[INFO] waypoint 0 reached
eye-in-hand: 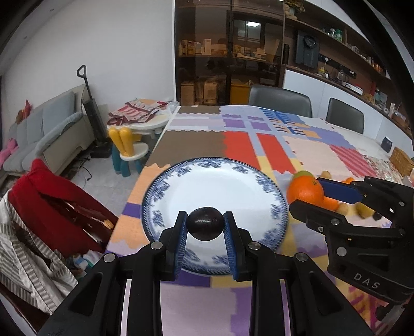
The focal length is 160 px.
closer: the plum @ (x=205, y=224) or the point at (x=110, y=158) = The plum @ (x=205, y=224)
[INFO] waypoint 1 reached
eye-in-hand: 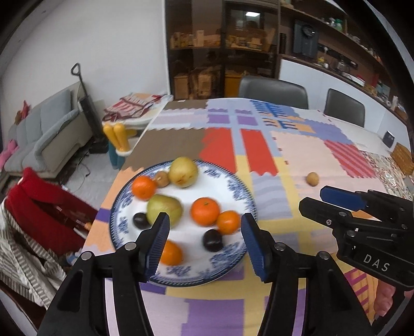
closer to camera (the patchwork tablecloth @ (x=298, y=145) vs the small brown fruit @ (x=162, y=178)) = The small brown fruit
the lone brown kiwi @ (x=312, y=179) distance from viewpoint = 25.5 cm
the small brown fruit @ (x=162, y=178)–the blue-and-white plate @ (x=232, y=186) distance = 11.6 cm
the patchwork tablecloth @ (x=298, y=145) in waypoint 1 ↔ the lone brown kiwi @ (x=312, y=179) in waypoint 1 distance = 14.8 cm
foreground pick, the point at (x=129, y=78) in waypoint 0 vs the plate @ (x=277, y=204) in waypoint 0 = The plate @ (x=277, y=204) in waypoint 0
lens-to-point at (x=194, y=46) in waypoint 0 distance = 97.6 cm
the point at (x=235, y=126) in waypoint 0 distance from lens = 46.6 cm
